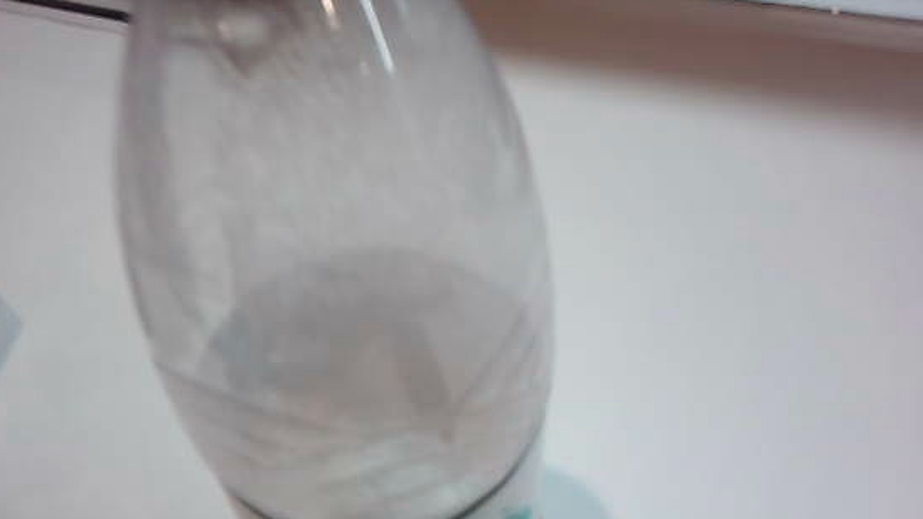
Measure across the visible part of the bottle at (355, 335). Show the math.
Real span ≈ 17.1 cm
Opposite edges: (149, 335), (551, 335)
Span in the image = 551 - 149 = 402 px
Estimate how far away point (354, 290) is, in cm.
33.3
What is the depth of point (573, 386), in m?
0.283
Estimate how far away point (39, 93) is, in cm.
49.7
